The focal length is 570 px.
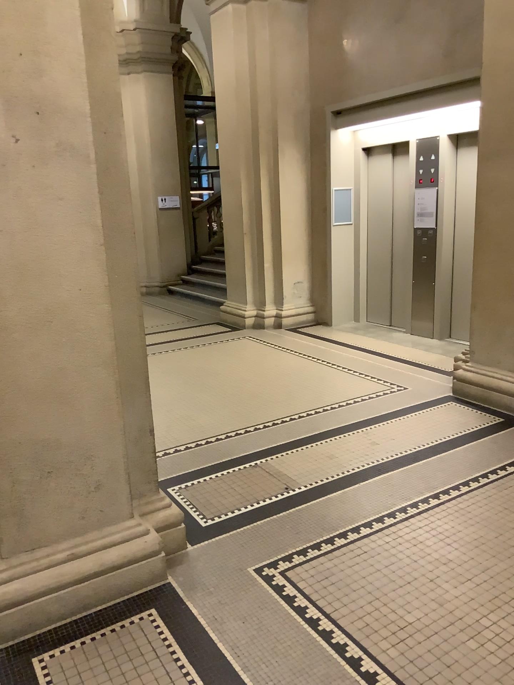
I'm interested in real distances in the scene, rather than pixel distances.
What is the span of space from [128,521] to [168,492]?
2.56ft

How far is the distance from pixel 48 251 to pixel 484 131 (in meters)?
3.40

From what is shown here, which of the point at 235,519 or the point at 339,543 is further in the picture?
the point at 235,519

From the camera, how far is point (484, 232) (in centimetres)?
423

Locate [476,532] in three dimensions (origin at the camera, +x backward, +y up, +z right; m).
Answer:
(-2.72, -0.95, 1.06)

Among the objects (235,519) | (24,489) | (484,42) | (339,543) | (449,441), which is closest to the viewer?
(24,489)

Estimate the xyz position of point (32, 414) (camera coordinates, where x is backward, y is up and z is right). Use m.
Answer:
(-2.17, -0.30, -0.85)

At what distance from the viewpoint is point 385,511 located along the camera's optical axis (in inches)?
116

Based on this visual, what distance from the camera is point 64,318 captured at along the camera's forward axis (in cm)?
218

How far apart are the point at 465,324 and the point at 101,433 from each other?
3.65m

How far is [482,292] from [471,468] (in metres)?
1.58

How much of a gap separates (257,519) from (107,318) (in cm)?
136

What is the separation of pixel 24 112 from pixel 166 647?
6.51 ft

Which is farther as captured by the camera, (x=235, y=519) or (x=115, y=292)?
(x=235, y=519)

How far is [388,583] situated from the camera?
2395 millimetres

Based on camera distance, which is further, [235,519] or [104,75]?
[235,519]

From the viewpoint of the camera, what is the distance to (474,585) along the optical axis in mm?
2355

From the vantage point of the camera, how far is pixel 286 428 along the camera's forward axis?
4129mm

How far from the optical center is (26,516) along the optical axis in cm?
224

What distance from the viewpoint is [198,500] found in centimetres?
316

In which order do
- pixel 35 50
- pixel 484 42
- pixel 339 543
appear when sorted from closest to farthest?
pixel 35 50, pixel 339 543, pixel 484 42

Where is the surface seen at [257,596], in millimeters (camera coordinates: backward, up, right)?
(-2352, -1082, 5)

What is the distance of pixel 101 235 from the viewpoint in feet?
7.41
